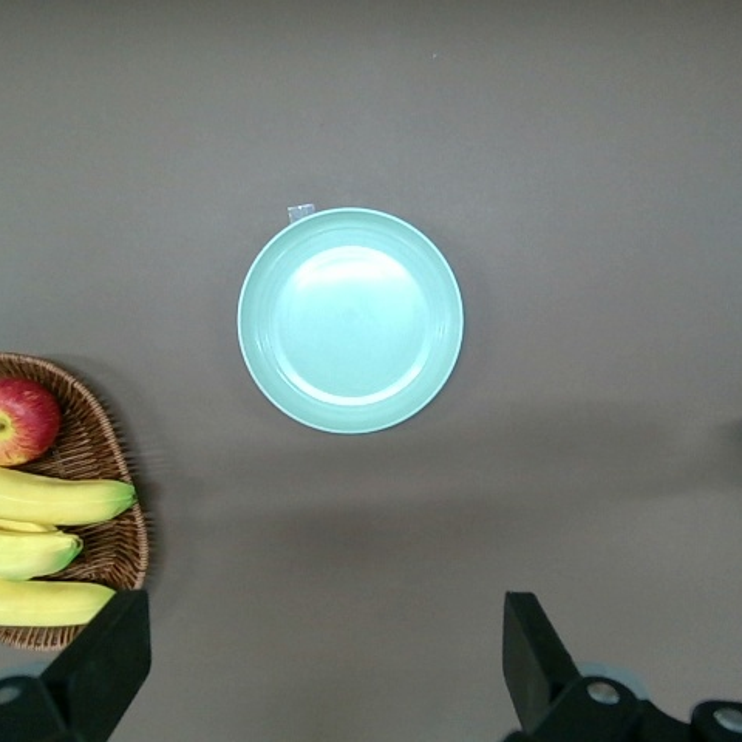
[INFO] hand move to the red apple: Left: 290 millimetres; up: 0 millimetres; forward: 336 millimetres
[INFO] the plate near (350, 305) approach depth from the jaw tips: 387 millimetres
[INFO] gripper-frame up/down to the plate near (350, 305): Up: 94 millimetres
